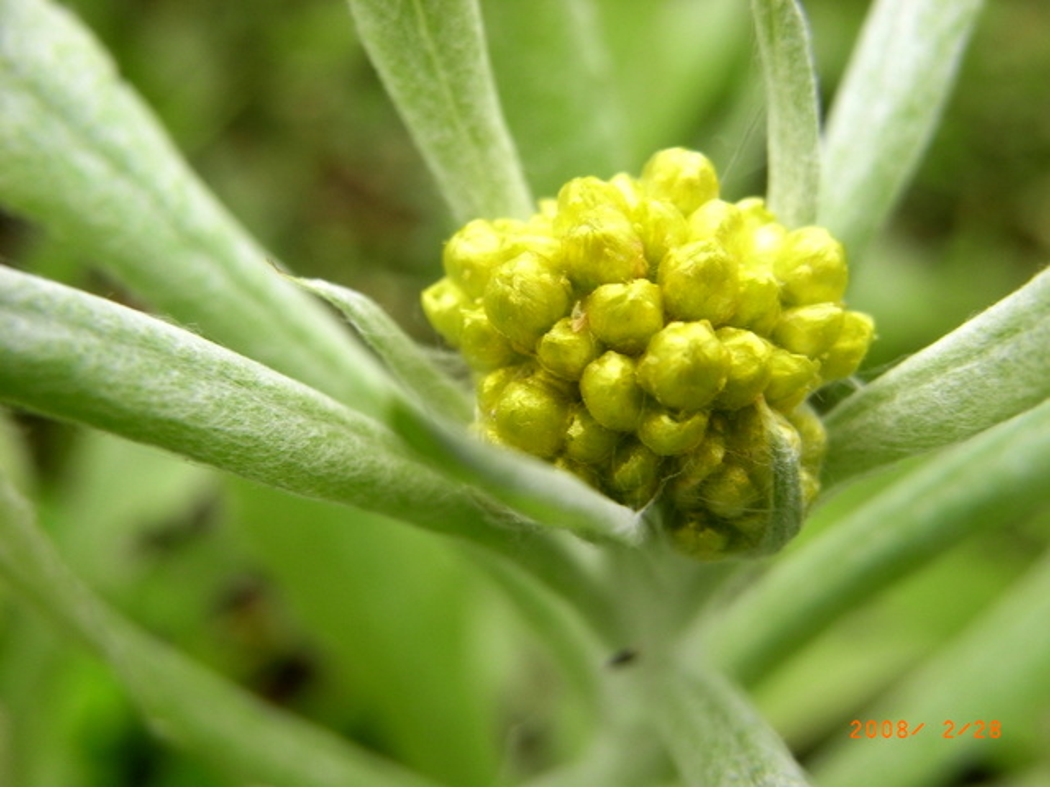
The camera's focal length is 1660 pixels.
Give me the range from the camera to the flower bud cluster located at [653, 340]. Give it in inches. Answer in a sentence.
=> The flower bud cluster located at [653, 340] has a depth from the camera of 1.9in.
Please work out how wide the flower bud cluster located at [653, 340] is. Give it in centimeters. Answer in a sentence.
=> The flower bud cluster located at [653, 340] is approximately 1.3cm in width.
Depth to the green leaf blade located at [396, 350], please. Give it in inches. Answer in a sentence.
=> Looking through the camera, the green leaf blade located at [396, 350] is about 2.0in away.
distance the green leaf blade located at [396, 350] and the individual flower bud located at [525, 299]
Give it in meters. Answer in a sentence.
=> The distance separating the green leaf blade located at [396, 350] and the individual flower bud located at [525, 299] is roughly 0.005m.
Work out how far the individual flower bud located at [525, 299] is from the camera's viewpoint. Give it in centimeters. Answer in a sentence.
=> The individual flower bud located at [525, 299] sits 5.0cm from the camera.
